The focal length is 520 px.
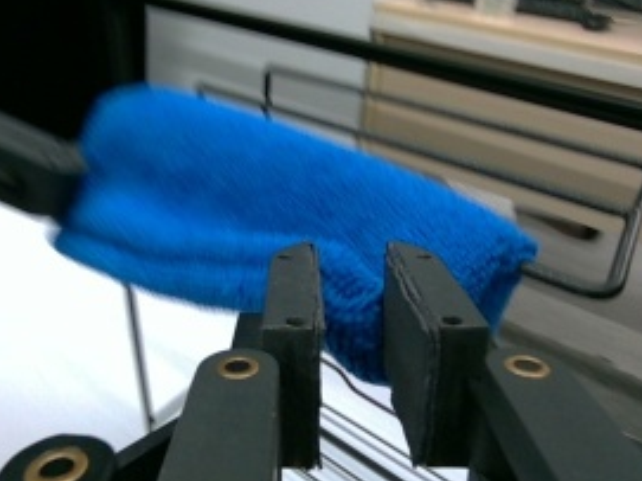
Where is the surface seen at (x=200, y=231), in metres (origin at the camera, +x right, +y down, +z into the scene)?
(-0.040, -0.003, 0.169)

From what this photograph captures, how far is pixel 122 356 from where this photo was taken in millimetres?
440

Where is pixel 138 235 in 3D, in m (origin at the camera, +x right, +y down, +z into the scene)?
(-0.061, -0.002, 0.170)

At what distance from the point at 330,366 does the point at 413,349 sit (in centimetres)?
38.1

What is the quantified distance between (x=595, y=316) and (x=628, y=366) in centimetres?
19.3

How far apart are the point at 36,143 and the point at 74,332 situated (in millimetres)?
331

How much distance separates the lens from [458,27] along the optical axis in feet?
4.121

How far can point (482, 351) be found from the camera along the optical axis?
0.074 meters

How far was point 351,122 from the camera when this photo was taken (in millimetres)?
1561

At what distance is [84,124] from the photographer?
1.692m

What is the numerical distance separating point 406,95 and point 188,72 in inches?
32.48

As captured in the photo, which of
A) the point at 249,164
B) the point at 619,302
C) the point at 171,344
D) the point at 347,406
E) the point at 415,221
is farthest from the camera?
the point at 619,302

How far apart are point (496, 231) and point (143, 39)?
1.693 m

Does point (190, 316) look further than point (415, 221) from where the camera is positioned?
Yes

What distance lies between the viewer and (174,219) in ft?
0.568

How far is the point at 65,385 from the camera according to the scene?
40.8 centimetres

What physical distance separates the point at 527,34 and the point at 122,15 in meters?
1.111

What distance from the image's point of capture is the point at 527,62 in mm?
1202

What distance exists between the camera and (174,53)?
1.830 metres

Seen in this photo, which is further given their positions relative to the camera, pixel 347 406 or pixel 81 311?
pixel 81 311

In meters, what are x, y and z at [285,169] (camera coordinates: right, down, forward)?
(-0.011, -0.022, 0.164)

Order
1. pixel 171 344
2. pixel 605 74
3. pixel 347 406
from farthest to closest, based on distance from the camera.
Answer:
pixel 605 74, pixel 171 344, pixel 347 406

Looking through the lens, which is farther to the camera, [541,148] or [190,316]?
[541,148]
